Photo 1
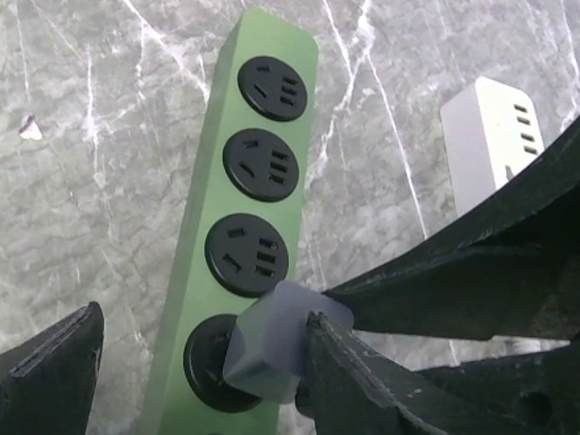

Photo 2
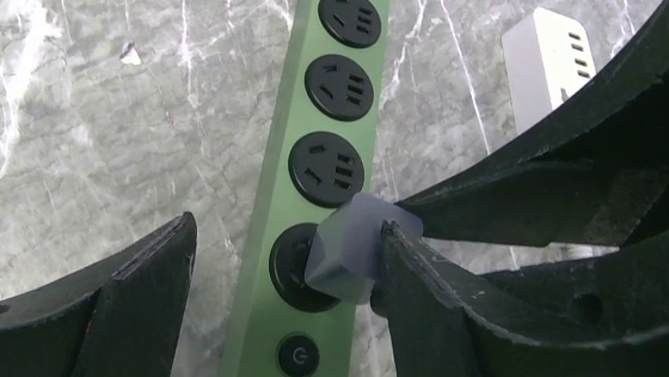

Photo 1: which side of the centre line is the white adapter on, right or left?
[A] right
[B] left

A

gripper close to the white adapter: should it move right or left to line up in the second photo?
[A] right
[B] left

A

